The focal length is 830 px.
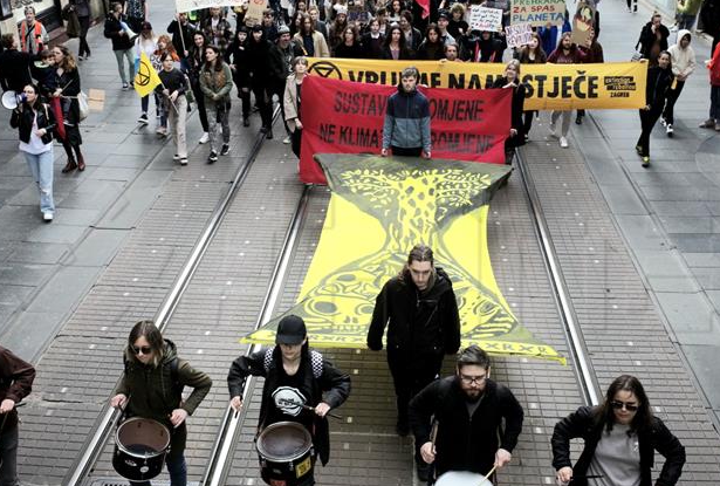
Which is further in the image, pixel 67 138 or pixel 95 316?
pixel 67 138

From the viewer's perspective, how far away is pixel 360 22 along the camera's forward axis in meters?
16.6

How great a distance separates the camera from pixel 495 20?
14.7 meters

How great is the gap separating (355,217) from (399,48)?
6303 millimetres

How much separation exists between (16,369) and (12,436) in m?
0.52

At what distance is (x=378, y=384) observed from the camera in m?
7.59

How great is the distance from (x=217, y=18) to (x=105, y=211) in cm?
622

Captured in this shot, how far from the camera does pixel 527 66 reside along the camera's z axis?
41.6ft

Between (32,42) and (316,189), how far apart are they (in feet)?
23.5

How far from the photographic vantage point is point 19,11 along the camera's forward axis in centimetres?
1922

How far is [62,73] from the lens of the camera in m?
12.1

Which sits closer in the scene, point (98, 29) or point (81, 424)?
point (81, 424)

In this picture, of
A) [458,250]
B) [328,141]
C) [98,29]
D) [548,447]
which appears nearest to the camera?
[548,447]

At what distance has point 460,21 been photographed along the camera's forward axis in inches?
629

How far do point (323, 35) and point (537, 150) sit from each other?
5.00 meters

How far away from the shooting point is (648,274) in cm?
956

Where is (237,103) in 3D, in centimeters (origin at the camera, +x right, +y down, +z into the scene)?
(-236, -268, 1598)

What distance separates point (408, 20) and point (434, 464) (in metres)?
11.6

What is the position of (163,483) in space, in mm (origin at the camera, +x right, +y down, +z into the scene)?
(-1521, 1857, 6397)

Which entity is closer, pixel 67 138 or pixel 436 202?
pixel 436 202

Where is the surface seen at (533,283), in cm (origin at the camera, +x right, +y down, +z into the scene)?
(198, 47, 937)

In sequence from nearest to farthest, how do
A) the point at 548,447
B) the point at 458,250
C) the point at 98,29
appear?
1. the point at 548,447
2. the point at 458,250
3. the point at 98,29

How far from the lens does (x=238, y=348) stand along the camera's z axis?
323 inches
